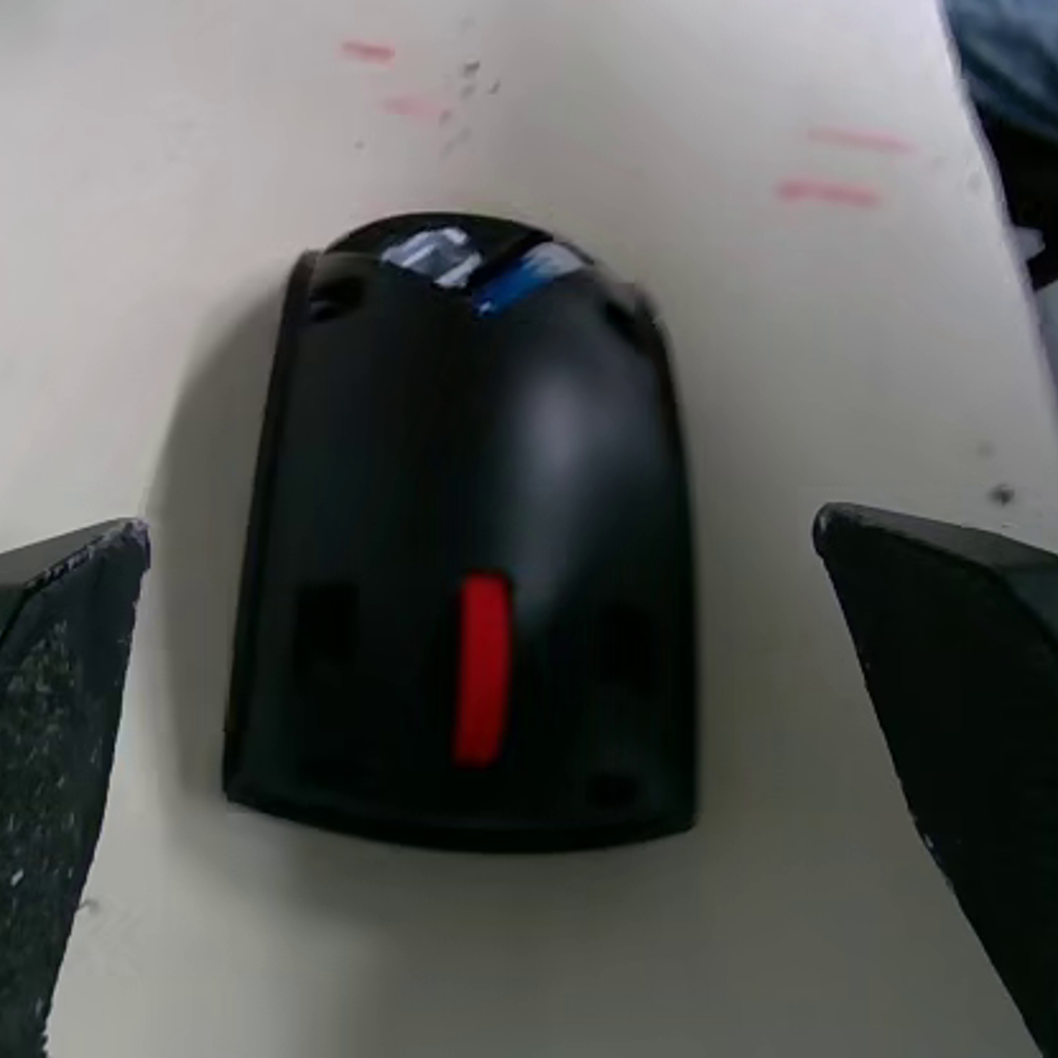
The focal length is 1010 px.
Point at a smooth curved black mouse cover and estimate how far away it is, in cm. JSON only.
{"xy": [467, 669], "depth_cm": 11.0}
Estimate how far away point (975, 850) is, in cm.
7.7
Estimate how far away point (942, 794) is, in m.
0.08
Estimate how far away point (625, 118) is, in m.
0.20
